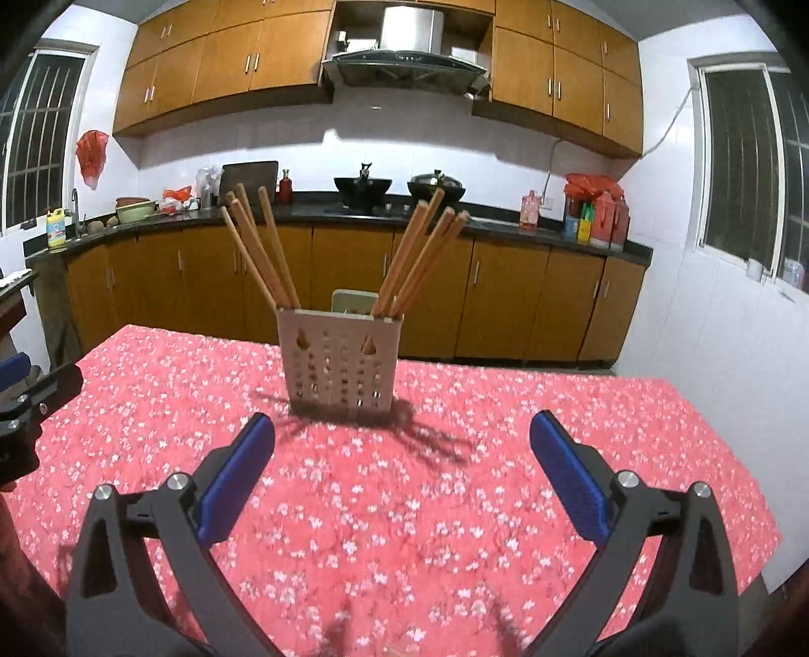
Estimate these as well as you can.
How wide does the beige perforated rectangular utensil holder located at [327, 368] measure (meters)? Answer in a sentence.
The beige perforated rectangular utensil holder located at [327, 368] measures 0.127 meters across.

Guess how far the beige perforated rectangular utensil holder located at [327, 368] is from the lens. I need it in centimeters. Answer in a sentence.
The camera is separated from the beige perforated rectangular utensil holder located at [327, 368] by 33.6 centimeters.

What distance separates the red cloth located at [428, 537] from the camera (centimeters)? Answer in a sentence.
The red cloth located at [428, 537] sits 23.1 centimeters from the camera.

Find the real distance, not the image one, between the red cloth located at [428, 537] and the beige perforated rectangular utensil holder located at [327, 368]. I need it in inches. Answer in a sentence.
Between the red cloth located at [428, 537] and the beige perforated rectangular utensil holder located at [327, 368], the distance is 8.1 inches.

